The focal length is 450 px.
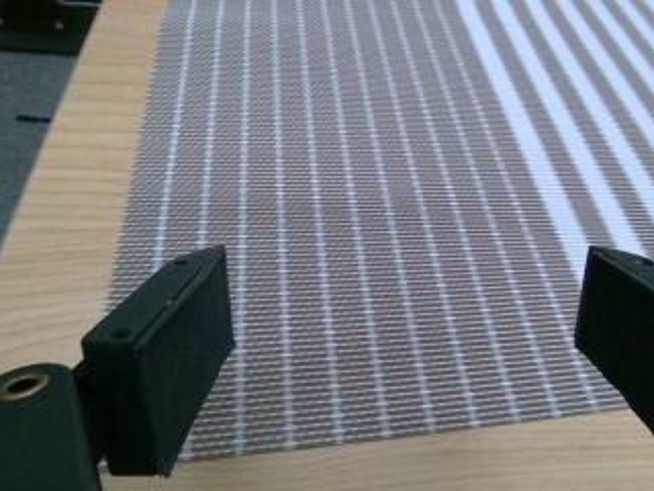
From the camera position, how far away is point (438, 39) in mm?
221

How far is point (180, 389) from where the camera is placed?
7.5 cm

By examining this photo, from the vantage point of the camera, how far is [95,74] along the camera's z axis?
0.618 ft

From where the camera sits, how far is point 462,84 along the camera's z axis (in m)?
0.20

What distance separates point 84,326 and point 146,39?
13.4cm

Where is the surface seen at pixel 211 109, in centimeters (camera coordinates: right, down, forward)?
(-4.6, -5.4, 18.2)

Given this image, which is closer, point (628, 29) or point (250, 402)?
point (250, 402)

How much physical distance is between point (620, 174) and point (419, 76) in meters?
0.10

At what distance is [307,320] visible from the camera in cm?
13.6

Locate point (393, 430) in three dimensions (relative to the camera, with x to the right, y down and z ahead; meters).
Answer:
(0.018, 0.050, 0.119)

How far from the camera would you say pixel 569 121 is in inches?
7.73

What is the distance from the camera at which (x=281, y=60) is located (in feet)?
0.66

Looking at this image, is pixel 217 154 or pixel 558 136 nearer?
pixel 217 154

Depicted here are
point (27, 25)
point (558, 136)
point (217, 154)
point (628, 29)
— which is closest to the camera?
point (217, 154)

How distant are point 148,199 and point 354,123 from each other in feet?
0.28

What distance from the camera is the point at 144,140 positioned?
0.17 m

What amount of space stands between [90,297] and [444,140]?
0.14 metres
